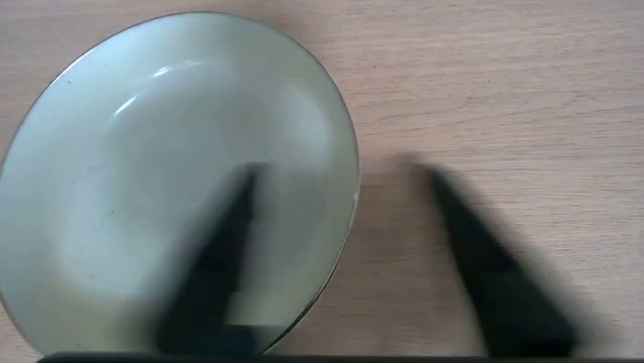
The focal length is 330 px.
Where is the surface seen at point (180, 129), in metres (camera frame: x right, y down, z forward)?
(-0.062, -0.023, 0.145)

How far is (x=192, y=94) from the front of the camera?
0.480 feet

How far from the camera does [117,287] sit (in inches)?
5.15

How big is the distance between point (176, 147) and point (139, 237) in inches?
1.62

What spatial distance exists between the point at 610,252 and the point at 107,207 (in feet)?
0.676

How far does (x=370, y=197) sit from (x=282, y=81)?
0.063 metres

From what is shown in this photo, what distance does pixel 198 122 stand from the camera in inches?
5.69

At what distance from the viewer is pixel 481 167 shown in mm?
144

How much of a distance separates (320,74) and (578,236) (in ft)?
0.402

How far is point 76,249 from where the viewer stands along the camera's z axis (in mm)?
135

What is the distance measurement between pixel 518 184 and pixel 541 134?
0.089 ft

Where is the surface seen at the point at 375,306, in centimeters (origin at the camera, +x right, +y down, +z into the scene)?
(2.2, 5.0, 13.0)

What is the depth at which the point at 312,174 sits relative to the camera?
0.430ft

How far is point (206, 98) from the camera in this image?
5.72 inches

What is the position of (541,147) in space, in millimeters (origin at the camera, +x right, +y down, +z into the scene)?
(98, -15, 144)

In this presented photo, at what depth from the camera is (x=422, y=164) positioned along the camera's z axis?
0.146m

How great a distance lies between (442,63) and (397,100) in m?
0.031

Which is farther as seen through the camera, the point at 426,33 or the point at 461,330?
the point at 426,33

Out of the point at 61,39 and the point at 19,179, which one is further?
the point at 61,39

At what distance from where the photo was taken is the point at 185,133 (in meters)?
0.145
